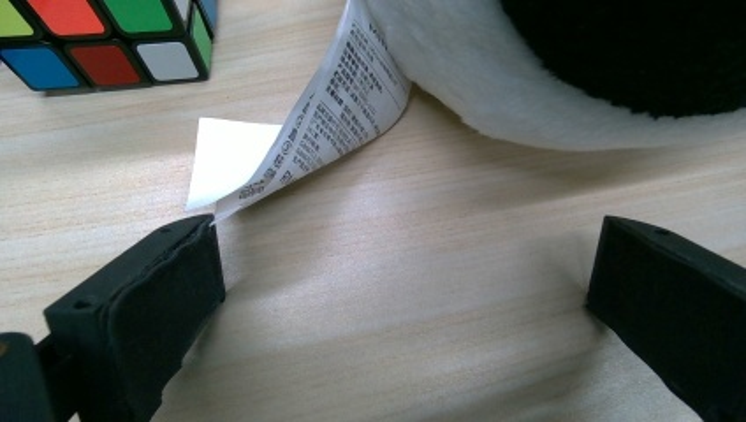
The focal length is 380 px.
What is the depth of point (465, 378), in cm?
8.7
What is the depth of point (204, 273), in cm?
7.7
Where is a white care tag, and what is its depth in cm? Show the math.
Position in the image: (351, 104)
Edge pixels: (191, 208), (385, 51)
Apparent size = √((385 − 191)² + (208 − 51)²) = 250 px
Real size ≈ 6.9 cm
Depth = focal length × real size ÷ apparent size = 380 × 6.9 ÷ 250 = 10.5 cm
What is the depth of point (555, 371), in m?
0.088
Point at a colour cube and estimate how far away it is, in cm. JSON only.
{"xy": [78, 44], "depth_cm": 11.2}
